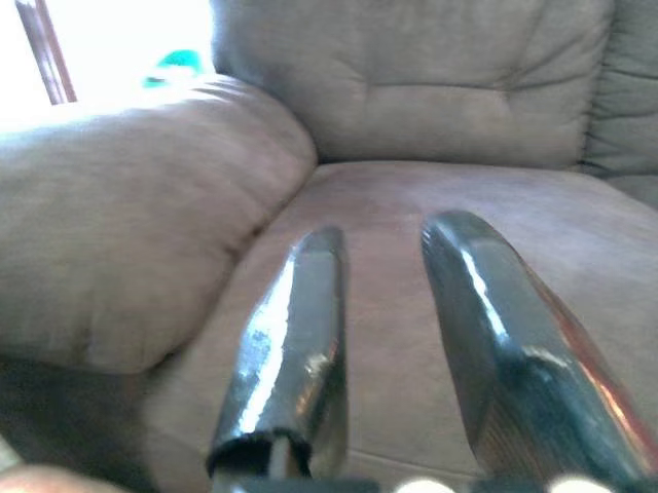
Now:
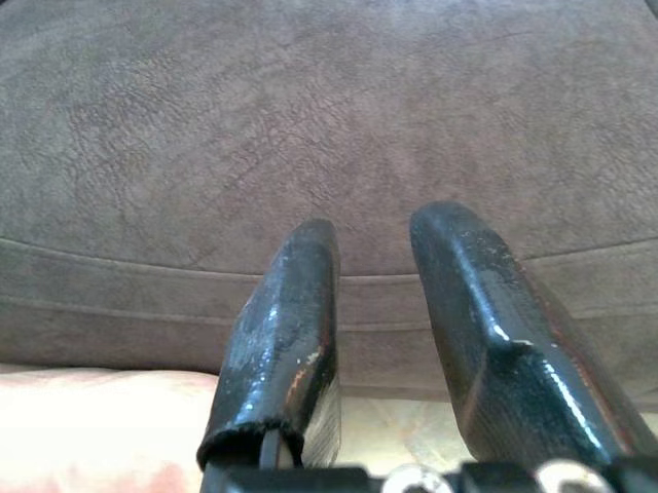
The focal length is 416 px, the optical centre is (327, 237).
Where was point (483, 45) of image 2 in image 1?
[607, 307]
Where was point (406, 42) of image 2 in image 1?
hidden
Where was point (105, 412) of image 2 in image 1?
out of view
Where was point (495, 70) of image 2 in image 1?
[621, 327]
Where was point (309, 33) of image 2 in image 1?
hidden
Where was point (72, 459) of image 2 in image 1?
out of view
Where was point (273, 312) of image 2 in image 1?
on the gripper
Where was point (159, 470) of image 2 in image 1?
out of view
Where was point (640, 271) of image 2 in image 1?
out of view
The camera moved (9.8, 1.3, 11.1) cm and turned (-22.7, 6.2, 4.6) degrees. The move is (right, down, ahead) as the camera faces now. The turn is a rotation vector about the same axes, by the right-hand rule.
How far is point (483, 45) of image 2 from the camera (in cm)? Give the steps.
In image 1: (607, 307)
Lens distortion: small
Without the rotation = (607, 307) rotated by (22.7, -6.2, -4.6) degrees = (549, 120)
Shift in y = 120 - 45 = 75 px
Pixels from centre = 120 - 237 = -117 px
Depth = (focal length * move down - pixels from centre * move ahead) / shift = (416 * 1.3 - (-117) * 11.1) / 75 = (540.8 - (-1298.7)) / 75 = 1839.5 / 75 = 24.5 cm
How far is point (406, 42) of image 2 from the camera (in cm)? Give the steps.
In image 1: hidden, so can't triangulate
Estimated depth ≈ 23.4 cm
